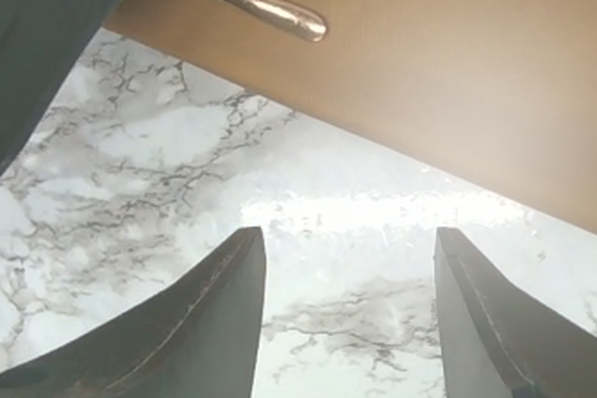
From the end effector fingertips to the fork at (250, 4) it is 15.4 cm.
